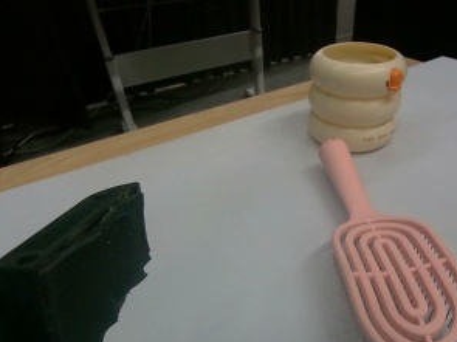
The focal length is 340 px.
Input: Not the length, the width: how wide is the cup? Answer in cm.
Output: It's about 10 cm across.
